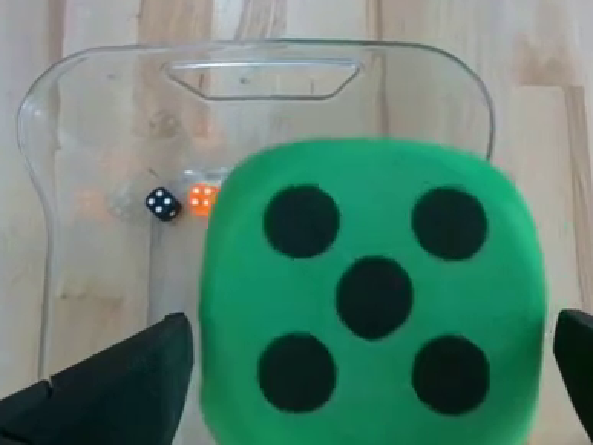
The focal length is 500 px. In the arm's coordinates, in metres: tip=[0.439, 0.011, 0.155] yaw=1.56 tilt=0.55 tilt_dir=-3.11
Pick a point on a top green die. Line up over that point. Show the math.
Top green die: pixel (371, 287)
Spot straight below the gripper: (386, 345)
Error right in the image ≈ -0.003 m
Error up in the image ≈ 0.012 m
Image right, in the arm's axes = (cos(yaw), sin(yaw)) = (cos(1.56), sin(1.56)) = (0.011, 1.000)
Image up, in the arm's axes = (-sin(yaw), cos(yaw)) = (-1.000, 0.011)
Move = error right × image right + error up × image up = -0.003 × (0.011, 1.000) + 0.012 × (-1.000, 0.011) = (-0.012, -0.003) m
Goal = tip + move = (0.439, 0.011) + (-0.012, -0.003) = (0.427, 0.008) m
Distance to move = √((-0.012)² + (-0.003)²) = 0.012 m
Already lined up (within 0.02 m)? 0.012 < 0.02, so yes
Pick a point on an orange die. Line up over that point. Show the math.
Orange die: pixel (201, 189)
Spot straight below the gripper: (386, 345)
Error right in the image ≈ -0.091 m
Error up in the image ≈ 0.089 m
Image right, in the arm's axes = (cos(yaw), sin(yaw)) = (cos(1.56), sin(1.56)) = (0.011, 1.000)
Image up, in the arm's axes = (-sin(yaw), cos(yaw)) = (-1.000, 0.011)
Move = error right × image right + error up × image up = -0.091 × (0.011, 1.000) + 0.089 × (-1.000, 0.011) = (-0.090, -0.090) m
Goal = tip + move = (0.439, 0.011) + (-0.090, -0.090) = (0.349, -0.079) m
Distance to move = √((-0.090)² + (-0.090)²) = 0.127 m
Already lined up (within 0.02 m)? 0.127 ≥ 0.02, so no
